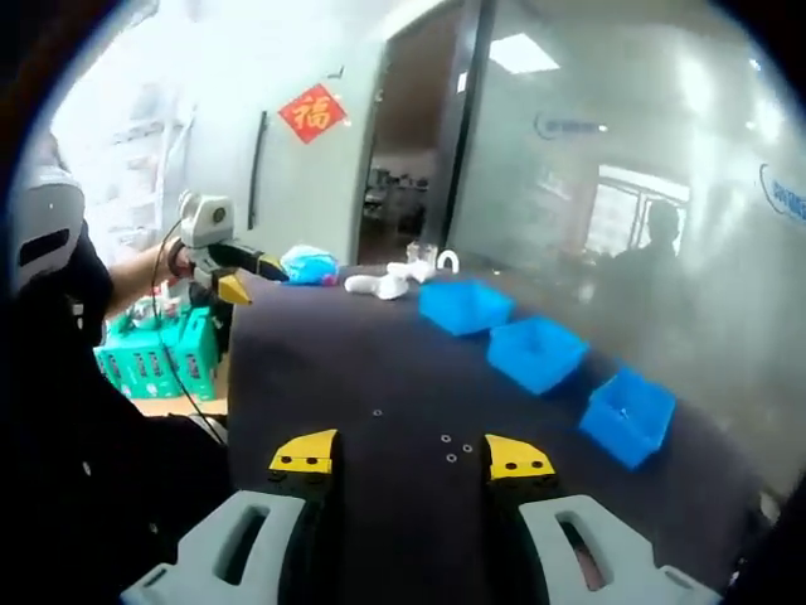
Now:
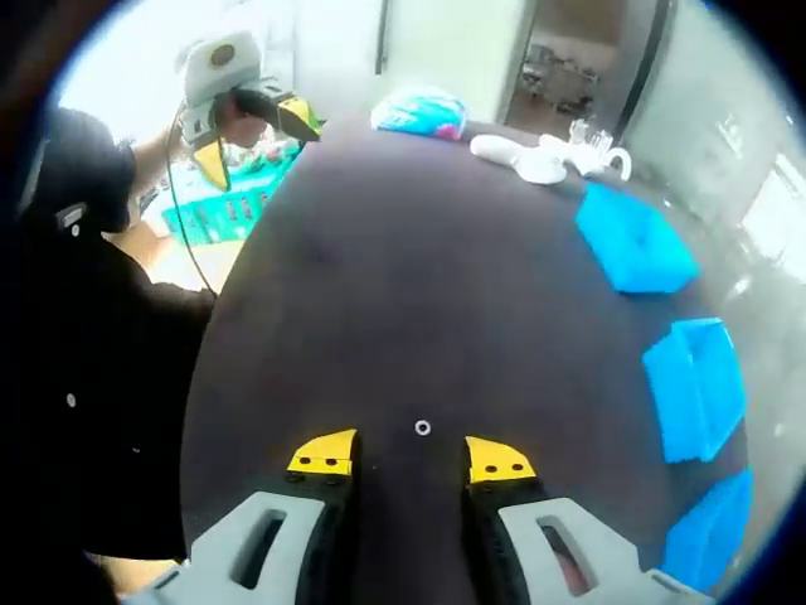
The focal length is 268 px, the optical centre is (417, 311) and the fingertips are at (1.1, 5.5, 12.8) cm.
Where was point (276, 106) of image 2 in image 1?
[256, 259]
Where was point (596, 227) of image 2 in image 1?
[434, 307]
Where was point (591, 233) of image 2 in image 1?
[432, 313]
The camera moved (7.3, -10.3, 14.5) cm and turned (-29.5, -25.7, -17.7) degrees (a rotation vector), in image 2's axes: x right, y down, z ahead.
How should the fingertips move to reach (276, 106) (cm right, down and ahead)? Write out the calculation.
Same point in image 1: (256, 259)
Lens distortion: too large to triangulate
Depth by eye ≈ 14.4 cm
Right of the camera ≈ -11.3 cm
Down from the camera ≈ -16.4 cm
Offset = (right, down, depth) - fingertips = (-11.3, -16.4, 14.4) - (1.1, 5.5, 12.8) = (-12.4, -21.9, 1.6) cm
Is that point where the fingertips would close? no
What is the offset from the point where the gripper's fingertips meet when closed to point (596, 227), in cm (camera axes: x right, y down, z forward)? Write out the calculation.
Same point in image 1: (434, 307)
Lens distortion: too large to triangulate
Depth by eye ≈ 23.2 cm
Right of the camera ≈ 19.3 cm
Down from the camera ≈ -9.1 cm
Offset = (right, down, depth) - fingertips = (19.3, -9.1, 23.2) - (1.1, 5.5, 12.8) = (18.2, -14.6, 10.4) cm
Is that point where the fingertips would close? no
